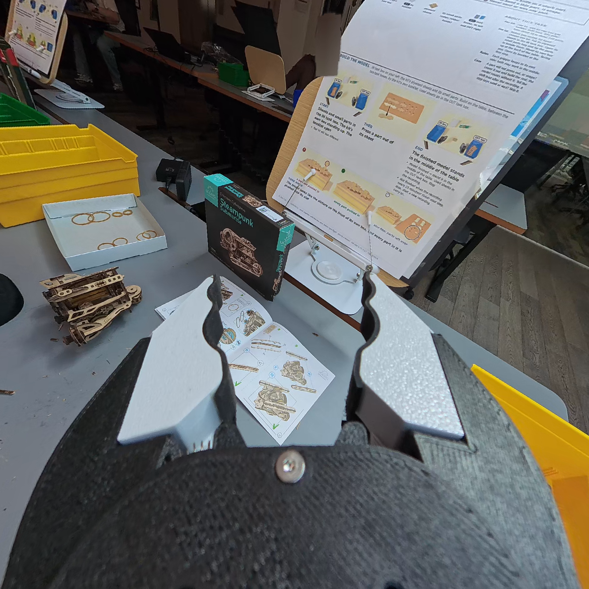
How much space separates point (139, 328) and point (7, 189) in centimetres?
36.4

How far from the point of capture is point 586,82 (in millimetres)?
2453

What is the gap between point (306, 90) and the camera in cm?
41.9

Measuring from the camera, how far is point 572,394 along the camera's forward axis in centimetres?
154.1

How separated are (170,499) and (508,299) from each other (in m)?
2.784

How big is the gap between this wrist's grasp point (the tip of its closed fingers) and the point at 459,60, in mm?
396

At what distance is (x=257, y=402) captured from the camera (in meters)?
0.361

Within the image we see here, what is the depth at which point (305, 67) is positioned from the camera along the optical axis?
1.855 metres

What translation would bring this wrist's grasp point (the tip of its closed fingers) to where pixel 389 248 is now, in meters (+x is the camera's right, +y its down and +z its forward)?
(0.157, -0.062, 0.252)

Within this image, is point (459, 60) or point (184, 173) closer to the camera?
point (459, 60)

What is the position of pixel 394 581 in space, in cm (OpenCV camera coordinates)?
(1.5, 4.3, 3.7)

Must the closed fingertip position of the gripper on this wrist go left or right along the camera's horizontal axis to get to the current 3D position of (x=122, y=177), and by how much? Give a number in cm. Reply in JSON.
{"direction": "left", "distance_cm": 40.5}

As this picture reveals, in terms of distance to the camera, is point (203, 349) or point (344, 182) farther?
point (344, 182)

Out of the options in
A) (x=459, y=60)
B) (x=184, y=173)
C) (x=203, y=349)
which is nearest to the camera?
(x=203, y=349)

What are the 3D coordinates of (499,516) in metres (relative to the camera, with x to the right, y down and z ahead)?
(0.039, 0.042, 0.047)

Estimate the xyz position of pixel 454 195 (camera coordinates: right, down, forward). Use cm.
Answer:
(22.5, -13.9, 34.7)

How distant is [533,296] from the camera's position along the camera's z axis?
2256mm

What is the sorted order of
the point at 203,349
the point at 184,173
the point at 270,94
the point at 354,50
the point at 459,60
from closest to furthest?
1. the point at 203,349
2. the point at 459,60
3. the point at 354,50
4. the point at 184,173
5. the point at 270,94

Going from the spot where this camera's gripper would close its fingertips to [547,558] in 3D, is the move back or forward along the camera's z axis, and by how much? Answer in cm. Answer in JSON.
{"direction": "back", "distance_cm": 11.1}

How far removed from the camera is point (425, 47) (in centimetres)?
33.4

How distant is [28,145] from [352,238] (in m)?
0.769

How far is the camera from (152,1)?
122.42 inches

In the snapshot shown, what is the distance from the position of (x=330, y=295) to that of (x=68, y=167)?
1.945ft

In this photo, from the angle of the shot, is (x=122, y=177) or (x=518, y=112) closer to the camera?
(x=518, y=112)

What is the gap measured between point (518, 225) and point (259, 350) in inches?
60.84

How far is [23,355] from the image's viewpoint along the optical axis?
340mm

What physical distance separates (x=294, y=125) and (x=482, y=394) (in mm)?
502
